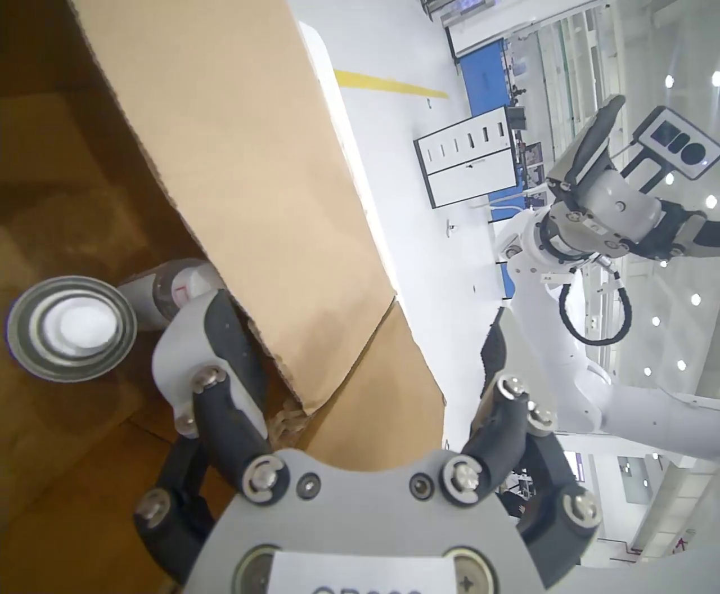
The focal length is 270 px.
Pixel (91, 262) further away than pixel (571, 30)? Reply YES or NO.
NO
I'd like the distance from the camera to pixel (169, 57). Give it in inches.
About 3.4 inches
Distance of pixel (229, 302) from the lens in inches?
About 4.2 inches
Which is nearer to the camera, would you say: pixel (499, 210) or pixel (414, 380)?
Pixel (414, 380)
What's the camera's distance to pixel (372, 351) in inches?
About 7.0 inches
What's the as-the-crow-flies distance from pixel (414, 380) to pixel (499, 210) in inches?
About 216.3 inches
